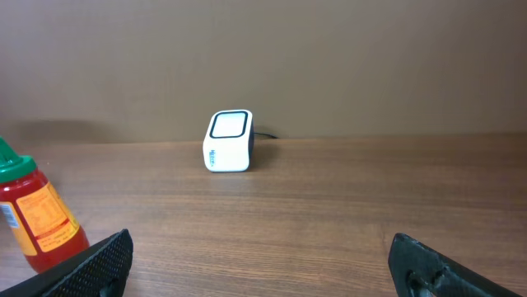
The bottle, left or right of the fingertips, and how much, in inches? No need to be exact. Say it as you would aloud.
left ten inches
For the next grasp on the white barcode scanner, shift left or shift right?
left
